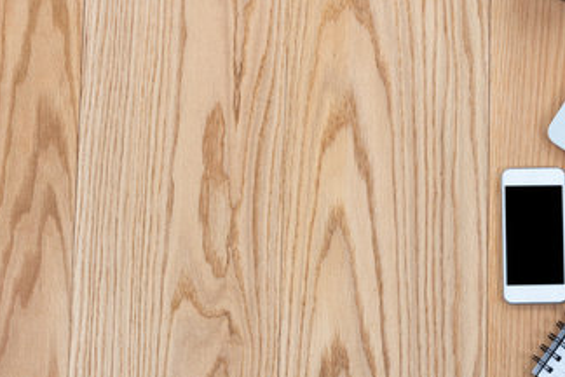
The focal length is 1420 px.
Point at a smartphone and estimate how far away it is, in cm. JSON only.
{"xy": [534, 236], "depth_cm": 138.2}
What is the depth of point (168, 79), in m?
1.423
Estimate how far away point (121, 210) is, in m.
1.417
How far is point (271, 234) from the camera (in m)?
1.404
